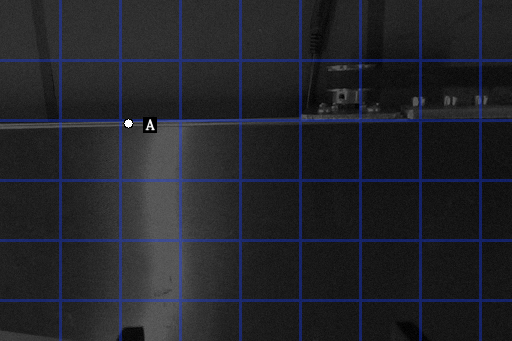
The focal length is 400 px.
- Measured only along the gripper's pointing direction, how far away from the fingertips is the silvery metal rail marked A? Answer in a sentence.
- Counting only the direction the gripper points, the silvery metal rail marked A is ahead of the jaw tips by 81 mm.
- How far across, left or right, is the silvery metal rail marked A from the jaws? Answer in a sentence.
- With respect to the gripper tips, the lateral displacement of the silvery metal rail marked A is 74 mm to the left.
